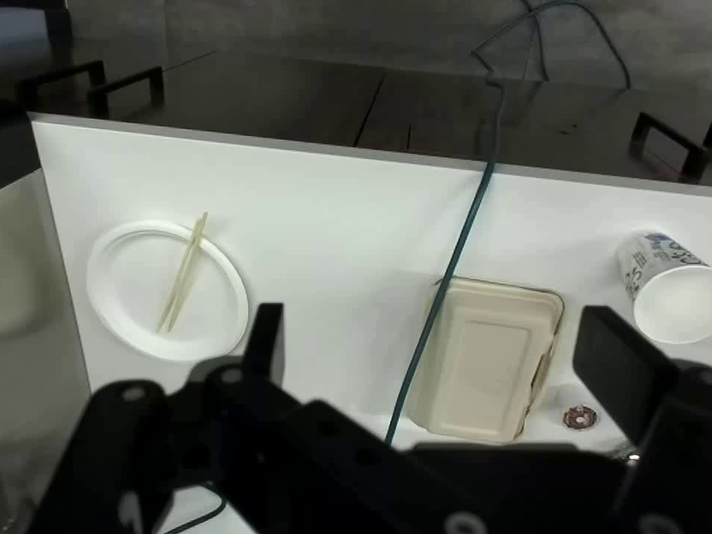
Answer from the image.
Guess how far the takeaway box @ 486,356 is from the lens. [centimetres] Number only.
63.2
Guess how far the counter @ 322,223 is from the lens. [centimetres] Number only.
65.6
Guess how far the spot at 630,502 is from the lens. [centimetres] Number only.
7.5
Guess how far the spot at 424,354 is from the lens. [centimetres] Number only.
66.4
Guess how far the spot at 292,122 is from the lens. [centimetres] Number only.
73.2
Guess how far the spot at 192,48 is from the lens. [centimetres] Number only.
129.6
